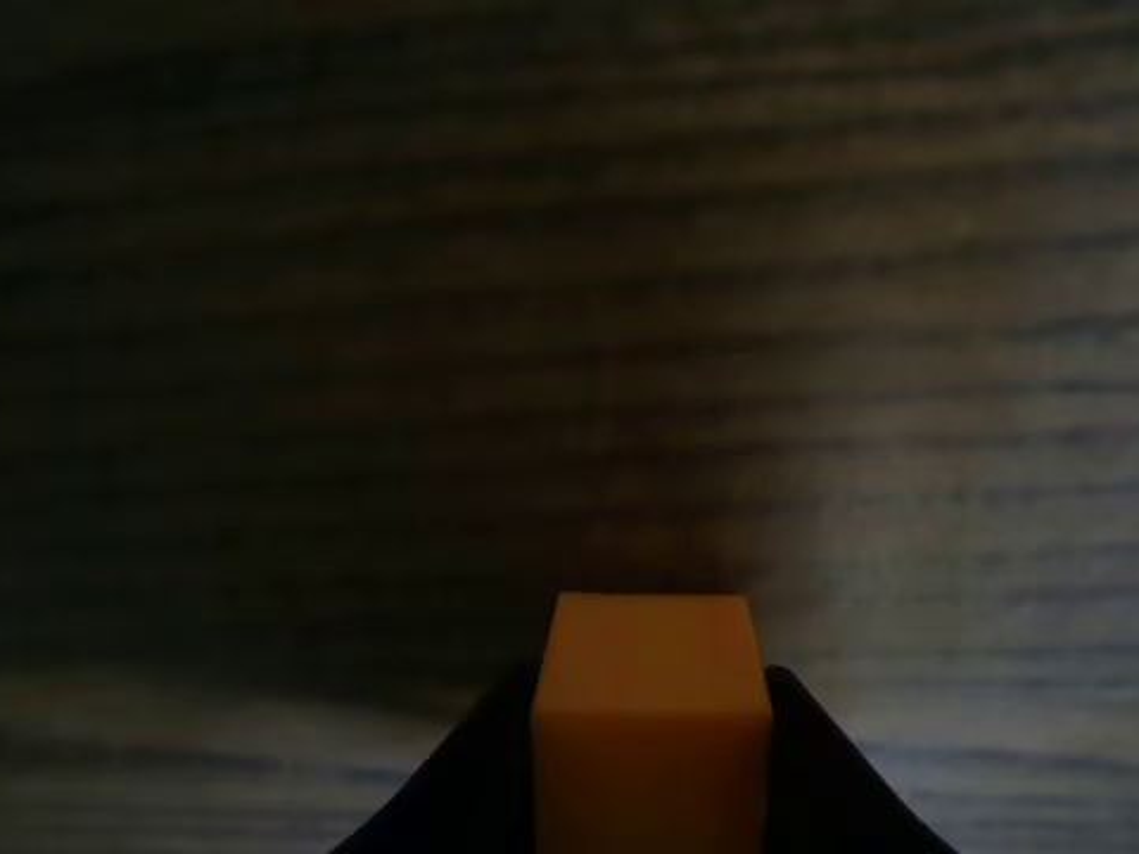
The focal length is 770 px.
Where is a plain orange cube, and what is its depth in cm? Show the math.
Position in the image: (648, 710)
Edges: (532, 723), (770, 723)
Apparent size = 770 - 532 = 238 px
Actual size: about 2.5 cm
Depth = focal length * actual size / apparent size = 770 * 2.5 / 238 = 8.1 cm
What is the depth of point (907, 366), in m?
0.101
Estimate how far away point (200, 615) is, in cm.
10.8
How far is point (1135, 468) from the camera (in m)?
0.106
